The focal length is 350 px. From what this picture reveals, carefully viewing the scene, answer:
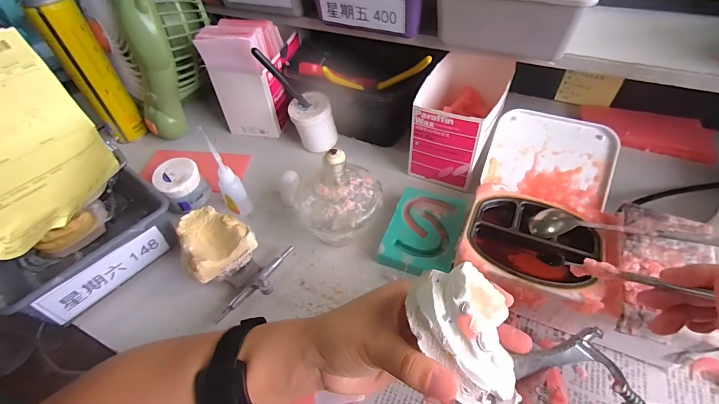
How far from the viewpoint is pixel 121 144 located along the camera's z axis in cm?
53.5

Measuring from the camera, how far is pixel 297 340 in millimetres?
241

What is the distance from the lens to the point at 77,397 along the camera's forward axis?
0.247 metres

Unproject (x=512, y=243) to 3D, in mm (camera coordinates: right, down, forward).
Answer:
(146, 39, 337)

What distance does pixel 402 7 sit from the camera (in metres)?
0.410

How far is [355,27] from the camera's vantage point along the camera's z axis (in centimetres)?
46.3

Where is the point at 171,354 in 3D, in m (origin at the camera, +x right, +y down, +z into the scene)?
(-0.139, 0.113, 0.261)

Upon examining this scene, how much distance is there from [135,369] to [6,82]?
0.346 metres

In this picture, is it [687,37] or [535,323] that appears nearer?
[535,323]

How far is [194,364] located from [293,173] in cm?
23.0

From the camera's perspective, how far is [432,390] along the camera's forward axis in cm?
18.3

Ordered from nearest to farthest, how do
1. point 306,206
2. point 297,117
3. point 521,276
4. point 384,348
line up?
point 384,348 → point 521,276 → point 306,206 → point 297,117

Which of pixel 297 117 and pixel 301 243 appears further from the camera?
pixel 297 117

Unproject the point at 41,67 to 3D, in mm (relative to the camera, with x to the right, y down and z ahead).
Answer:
(-354, -150, 392)

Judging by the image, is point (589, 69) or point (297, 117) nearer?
point (589, 69)

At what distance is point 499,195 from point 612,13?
297mm

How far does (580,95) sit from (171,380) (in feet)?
2.041

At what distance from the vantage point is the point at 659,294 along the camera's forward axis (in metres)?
0.229

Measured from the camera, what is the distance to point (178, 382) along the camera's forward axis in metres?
0.246

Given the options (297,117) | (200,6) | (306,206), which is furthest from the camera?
(200,6)

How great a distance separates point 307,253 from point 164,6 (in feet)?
1.476

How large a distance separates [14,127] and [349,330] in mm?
419

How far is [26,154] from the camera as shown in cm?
38.0
